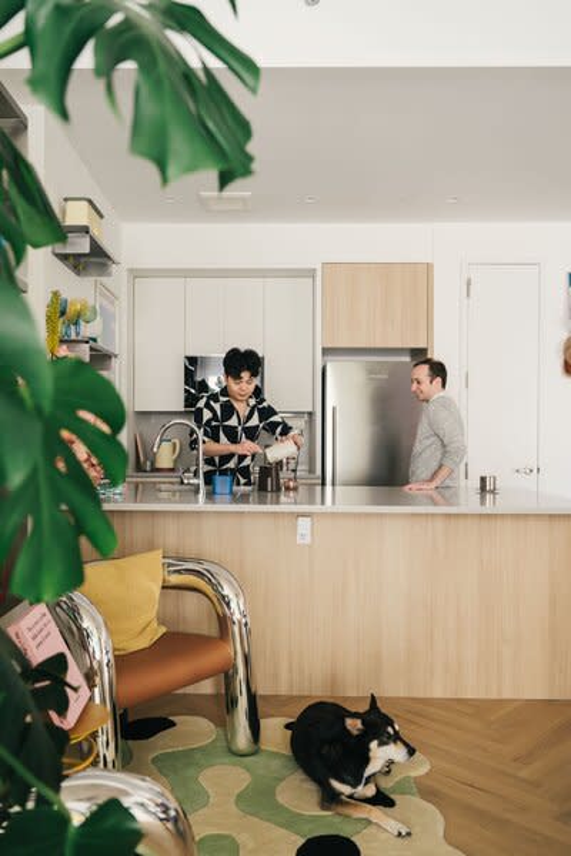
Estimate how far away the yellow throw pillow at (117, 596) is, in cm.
221.9
